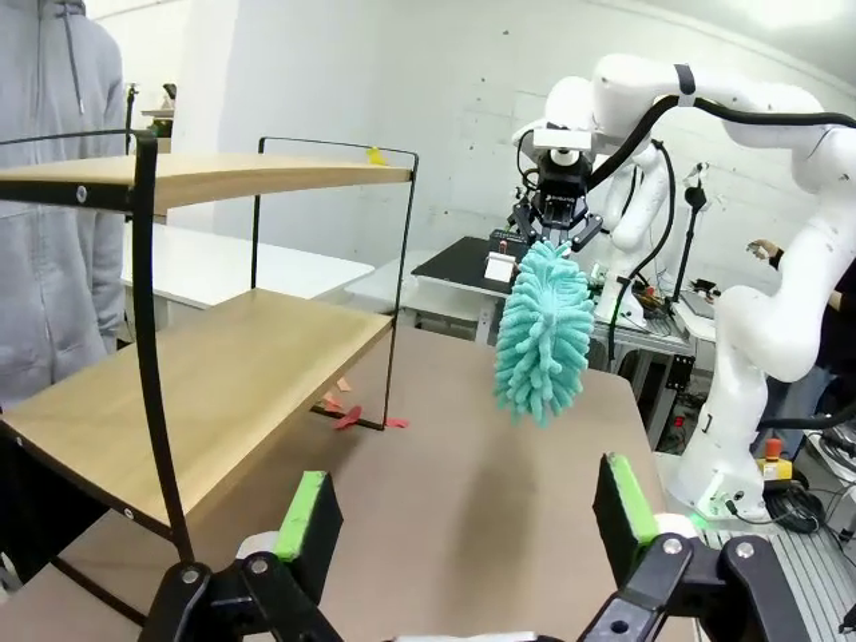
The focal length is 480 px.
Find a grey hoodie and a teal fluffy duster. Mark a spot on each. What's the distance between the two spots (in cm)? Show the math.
Grey hoodie: at (60, 63), depth ~ 42.8 cm
Teal fluffy duster: at (549, 320), depth ~ 30.5 cm
Offset across the image ~ 65.4 cm
Depth offset = 42.8 - 30.5 = 12.3 cm
Straight-line distance = sqrt(offset across the image**2 + depth offset**2) = sqrt(65.4**2 + 12.3**2) = 66.5 cm
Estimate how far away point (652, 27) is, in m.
2.772
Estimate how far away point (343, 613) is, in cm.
36.0
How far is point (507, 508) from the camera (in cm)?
52.5
